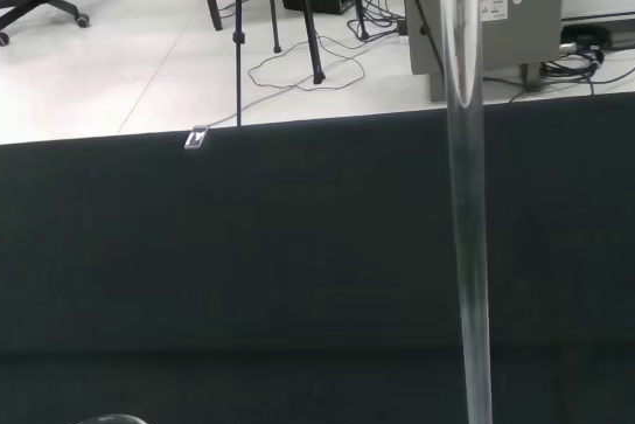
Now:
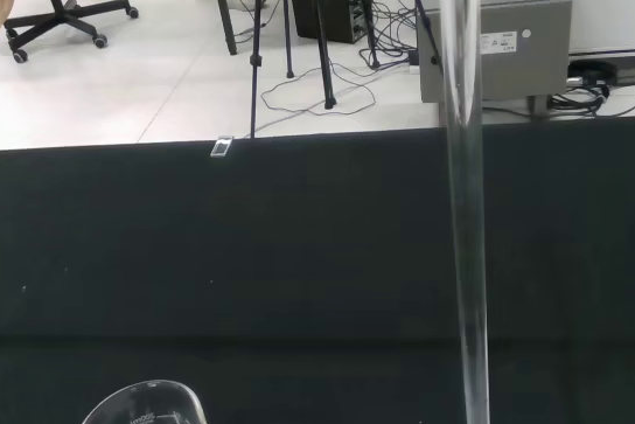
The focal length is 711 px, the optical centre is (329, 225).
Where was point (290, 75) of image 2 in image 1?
[277, 49]
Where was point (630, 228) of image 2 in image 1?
[627, 215]
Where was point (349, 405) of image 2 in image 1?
[329, 422]
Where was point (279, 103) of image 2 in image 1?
[267, 79]
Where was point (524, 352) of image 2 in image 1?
[516, 357]
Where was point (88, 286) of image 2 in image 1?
[53, 295]
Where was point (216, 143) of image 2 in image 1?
[190, 134]
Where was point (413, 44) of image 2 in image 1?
[402, 14]
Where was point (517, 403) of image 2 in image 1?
[509, 415]
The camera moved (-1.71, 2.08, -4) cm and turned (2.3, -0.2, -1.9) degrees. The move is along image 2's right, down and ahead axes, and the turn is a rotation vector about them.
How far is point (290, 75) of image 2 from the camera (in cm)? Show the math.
In image 1: (277, 49)
Lens distortion: small
With the camera's turn undone = (277, 49) rotated by (-2.3, 0.2, 1.9) degrees = (285, 77)
Shift in x = 285 - 290 = -5 px, too small to triangulate
Depth by eye ≈ 294.6 cm
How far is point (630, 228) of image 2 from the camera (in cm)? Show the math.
In image 1: (627, 215)
Lens distortion: small
With the camera's turn undone = (627, 215) rotated by (-2.3, 0.2, 1.9) degrees = (630, 253)
Shift in y = 253 - 228 = 25 px
Pixels from centre = 253 - 225 = 28 px
Depth = (focal length * move down - pixels from centre * move ahead) / shift = (711 * 2.08 - 28 * (-4)) / 25 = (1478.88 - (-112)) / 25 = 1590.88 / 25 = 63.6 cm
